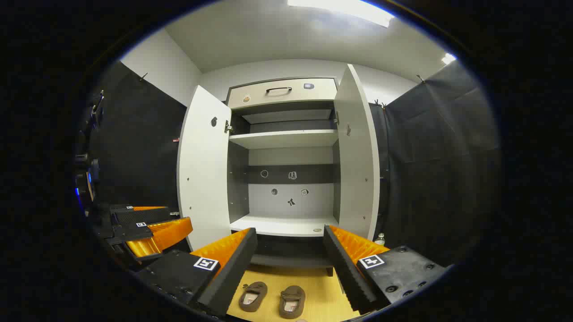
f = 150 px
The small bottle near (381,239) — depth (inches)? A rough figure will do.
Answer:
Approximately 21 inches
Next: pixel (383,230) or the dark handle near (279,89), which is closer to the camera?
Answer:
The dark handle near (279,89)
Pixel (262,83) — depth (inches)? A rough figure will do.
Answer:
Approximately 24 inches
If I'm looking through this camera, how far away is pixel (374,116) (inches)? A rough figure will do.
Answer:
Approximately 43 inches
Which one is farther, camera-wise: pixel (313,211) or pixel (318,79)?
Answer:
Pixel (313,211)
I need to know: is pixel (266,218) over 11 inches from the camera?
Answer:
Yes
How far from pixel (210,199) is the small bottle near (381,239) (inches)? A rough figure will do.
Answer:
Approximately 33 inches
